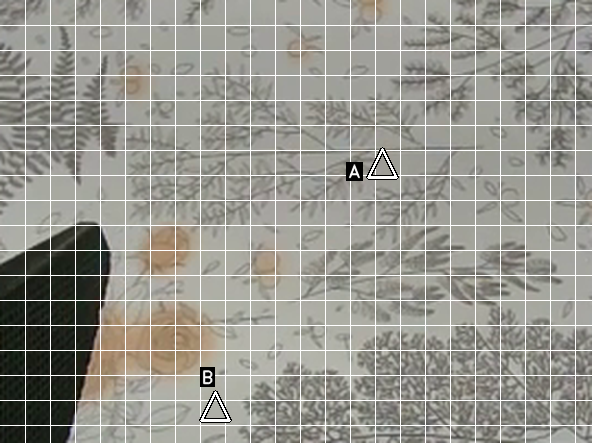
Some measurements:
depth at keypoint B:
36 cm
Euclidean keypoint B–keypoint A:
12 cm
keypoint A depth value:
37 cm
